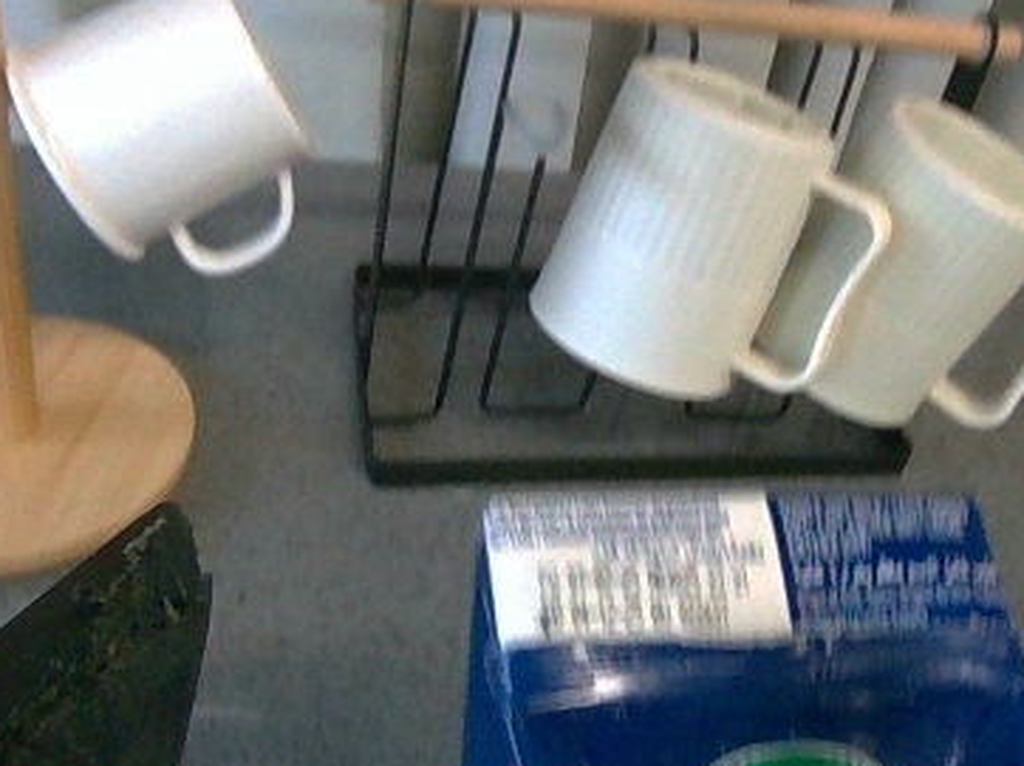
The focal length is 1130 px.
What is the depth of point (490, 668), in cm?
14.4
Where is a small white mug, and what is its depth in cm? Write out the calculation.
Pixel: (162, 114)
Edge pixels: (59, 194), (277, 85)
Span in pixels = sqrt((277 - 59)^2 + (194 - 85)^2) = 244 px
True span ≈ 6.9 cm
Depth = focal length * true span / span in pixels = 1130 * 6.9 / 244 = 32.0 cm
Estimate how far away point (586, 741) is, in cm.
14.0
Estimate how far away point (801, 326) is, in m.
0.41
